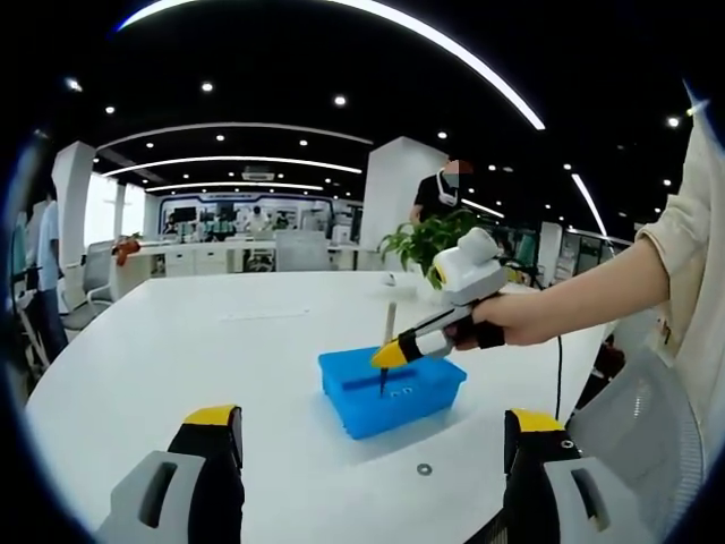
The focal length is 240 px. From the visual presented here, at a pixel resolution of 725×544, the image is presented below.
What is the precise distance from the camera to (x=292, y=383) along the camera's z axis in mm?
317

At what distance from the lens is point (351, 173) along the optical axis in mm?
4780

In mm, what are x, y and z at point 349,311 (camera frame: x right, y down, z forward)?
(-73, 43, 653)

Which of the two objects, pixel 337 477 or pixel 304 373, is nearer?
pixel 337 477

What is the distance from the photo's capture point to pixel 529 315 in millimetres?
209

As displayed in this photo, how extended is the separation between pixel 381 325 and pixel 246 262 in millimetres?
4307

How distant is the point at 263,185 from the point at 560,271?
282.76 inches

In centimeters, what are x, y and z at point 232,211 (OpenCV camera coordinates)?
(-306.0, -179.7, 421.1)

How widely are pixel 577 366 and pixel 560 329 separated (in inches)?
14.80

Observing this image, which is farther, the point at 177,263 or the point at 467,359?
the point at 177,263

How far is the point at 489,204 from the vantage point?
171.73 inches

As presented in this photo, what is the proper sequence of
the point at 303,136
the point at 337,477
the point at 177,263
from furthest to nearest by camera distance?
the point at 303,136, the point at 177,263, the point at 337,477

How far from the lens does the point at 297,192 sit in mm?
4793

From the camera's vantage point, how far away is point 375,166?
326.9 cm

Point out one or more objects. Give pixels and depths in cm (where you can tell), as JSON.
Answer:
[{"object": "blue container", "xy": [391, 391]}, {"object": "potted plant", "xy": [425, 244], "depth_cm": 74.4}, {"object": "tweezers", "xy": [386, 340], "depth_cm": 28.8}, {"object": "white table", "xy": [170, 351]}]

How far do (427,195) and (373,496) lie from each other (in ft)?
5.620

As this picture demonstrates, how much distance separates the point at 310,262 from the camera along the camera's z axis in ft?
5.832

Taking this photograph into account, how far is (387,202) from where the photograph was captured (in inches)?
118.48
